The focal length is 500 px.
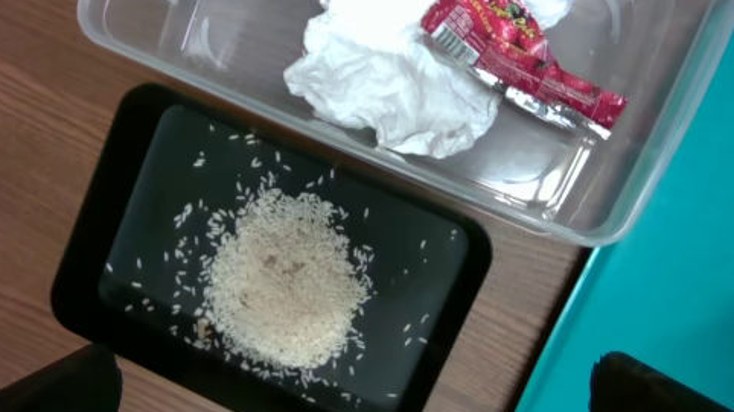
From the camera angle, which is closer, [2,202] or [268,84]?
[268,84]

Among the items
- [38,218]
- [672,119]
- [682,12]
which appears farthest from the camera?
[38,218]

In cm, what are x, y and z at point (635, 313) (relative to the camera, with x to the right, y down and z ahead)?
(18.6, 7.5, 34.5)

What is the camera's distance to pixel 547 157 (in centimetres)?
34.3

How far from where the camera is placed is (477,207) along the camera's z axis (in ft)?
1.152

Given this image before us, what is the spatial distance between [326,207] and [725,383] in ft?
0.988

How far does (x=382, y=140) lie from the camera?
1.081 feet

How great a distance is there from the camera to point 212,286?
0.374 m

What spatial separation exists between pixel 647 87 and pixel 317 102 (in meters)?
0.220

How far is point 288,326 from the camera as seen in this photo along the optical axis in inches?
14.56

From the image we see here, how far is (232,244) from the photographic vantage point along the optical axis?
1.215 feet

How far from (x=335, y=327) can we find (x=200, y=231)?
0.125 metres

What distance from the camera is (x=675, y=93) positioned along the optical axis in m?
0.253

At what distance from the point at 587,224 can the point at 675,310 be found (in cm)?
8.7

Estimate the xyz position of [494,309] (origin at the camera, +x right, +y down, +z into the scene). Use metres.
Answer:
(0.091, 0.074, 0.357)

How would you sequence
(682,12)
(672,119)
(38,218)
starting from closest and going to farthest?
(672,119)
(682,12)
(38,218)

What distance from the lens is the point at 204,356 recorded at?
0.380m

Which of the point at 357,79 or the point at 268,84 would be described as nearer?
the point at 357,79

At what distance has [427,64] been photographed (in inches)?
12.78

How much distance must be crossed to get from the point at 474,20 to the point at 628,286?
8.23 inches

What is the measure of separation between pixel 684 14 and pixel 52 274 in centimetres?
49.8

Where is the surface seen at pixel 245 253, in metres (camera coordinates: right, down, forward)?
(-0.091, 0.035, 0.369)

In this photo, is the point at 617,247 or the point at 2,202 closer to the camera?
the point at 617,247
